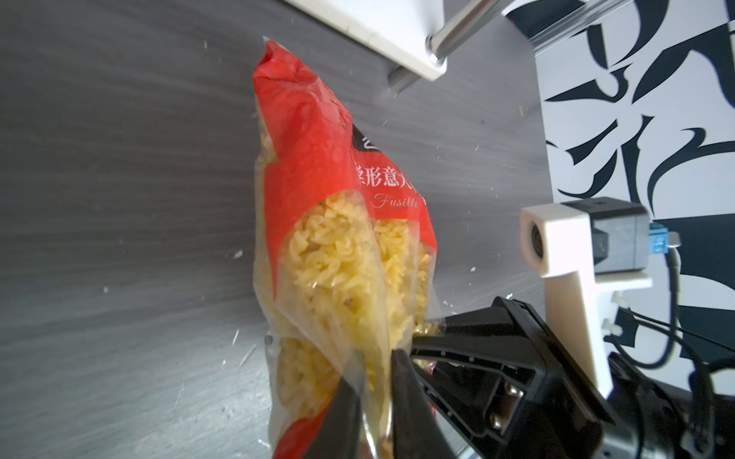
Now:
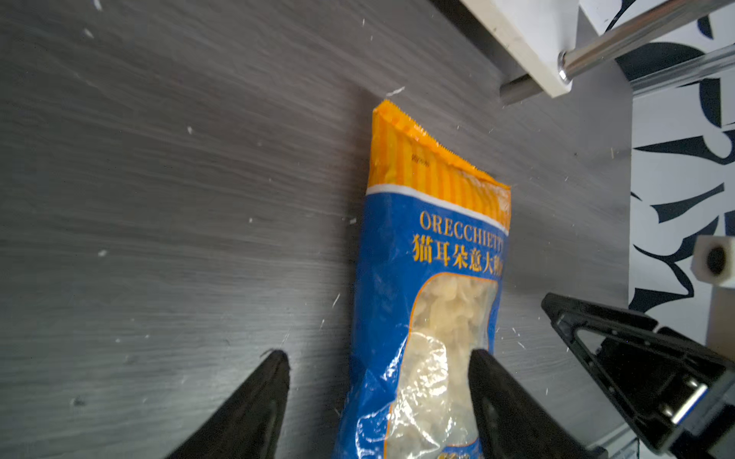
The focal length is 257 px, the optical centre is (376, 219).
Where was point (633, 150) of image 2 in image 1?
[543, 103]
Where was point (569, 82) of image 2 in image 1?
[442, 63]
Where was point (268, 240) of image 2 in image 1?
[134, 304]
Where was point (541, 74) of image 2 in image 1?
[412, 62]
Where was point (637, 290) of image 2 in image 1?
hidden
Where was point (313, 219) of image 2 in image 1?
[189, 266]
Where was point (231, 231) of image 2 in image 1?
[81, 310]
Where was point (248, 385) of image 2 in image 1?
on the gripper
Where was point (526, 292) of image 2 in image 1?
[452, 265]
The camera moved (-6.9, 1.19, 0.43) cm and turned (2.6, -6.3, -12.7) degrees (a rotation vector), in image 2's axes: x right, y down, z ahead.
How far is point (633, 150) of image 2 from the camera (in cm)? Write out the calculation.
Match in image 1: (543, 103)
Lens distortion: small, but non-square pixels can throw off triangulation
Depth ≈ 65.6 cm
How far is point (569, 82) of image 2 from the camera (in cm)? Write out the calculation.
Match in image 1: (442, 63)
Lens distortion: small, but non-square pixels can throw off triangulation
Depth ≈ 26.8 cm
